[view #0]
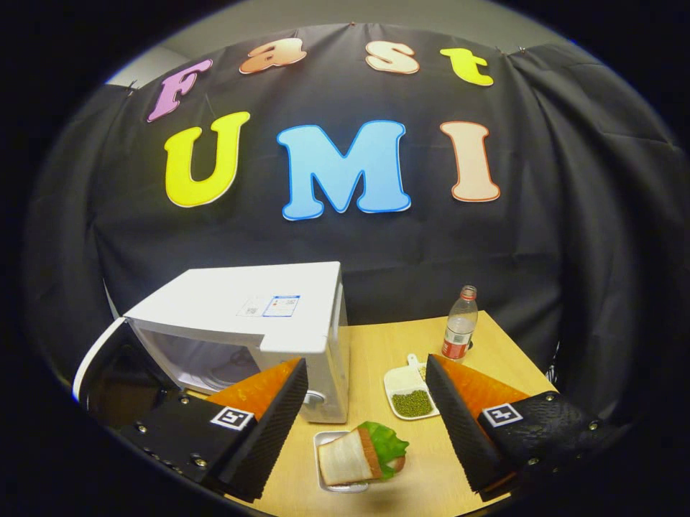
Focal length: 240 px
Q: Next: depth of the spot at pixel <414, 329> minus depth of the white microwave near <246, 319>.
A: Seen from the camera, the spot at pixel <414, 329> lies further off than the white microwave near <246, 319> by about 28.6 cm.
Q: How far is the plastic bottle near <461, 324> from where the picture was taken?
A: The camera sees the plastic bottle near <461, 324> at a depth of 39.6 cm.
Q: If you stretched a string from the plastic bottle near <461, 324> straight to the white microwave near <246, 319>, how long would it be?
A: Straight-line distance, the plastic bottle near <461, 324> to the white microwave near <246, 319>: 38.8 cm.
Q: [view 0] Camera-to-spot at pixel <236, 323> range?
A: The spot at pixel <236, 323> has a depth from the camera of 28.7 cm.
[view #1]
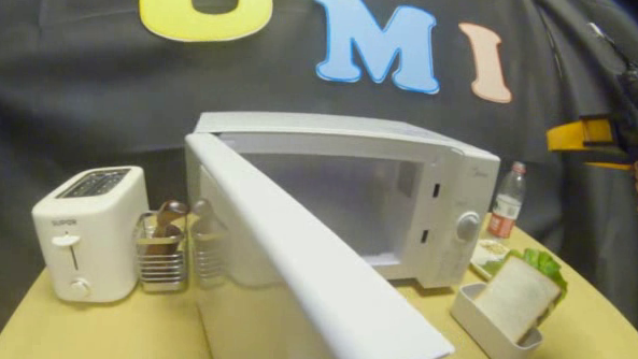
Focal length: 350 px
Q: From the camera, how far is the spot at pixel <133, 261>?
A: Along the camera's viewing axis, the spot at pixel <133, 261> is 42.5 cm out.
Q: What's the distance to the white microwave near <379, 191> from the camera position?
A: The distance from the camera to the white microwave near <379, 191> is 61.3 cm.
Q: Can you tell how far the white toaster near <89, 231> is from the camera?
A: Along the camera's viewing axis, the white toaster near <89, 231> is 34.9 cm out.
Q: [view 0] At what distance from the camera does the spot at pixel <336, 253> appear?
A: Relative to the camera, the spot at pixel <336, 253> sits at a depth of 60.8 cm.
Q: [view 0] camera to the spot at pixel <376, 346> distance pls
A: Seen from the camera, the spot at pixel <376, 346> lies at a depth of 53.6 cm.
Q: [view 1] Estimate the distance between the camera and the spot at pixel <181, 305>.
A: The spot at pixel <181, 305> sits 42.4 cm from the camera.
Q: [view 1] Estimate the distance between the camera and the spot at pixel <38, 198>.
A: Looking through the camera, the spot at pixel <38, 198> is about 57.8 cm away.
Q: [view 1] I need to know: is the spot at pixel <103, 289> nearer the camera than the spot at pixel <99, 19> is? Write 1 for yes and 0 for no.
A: 1
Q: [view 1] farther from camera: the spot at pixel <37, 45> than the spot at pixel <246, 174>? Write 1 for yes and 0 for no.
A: 1
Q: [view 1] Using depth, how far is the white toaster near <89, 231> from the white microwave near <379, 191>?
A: The segment joining the white toaster near <89, 231> and the white microwave near <379, 191> has a length of 46.9 cm.
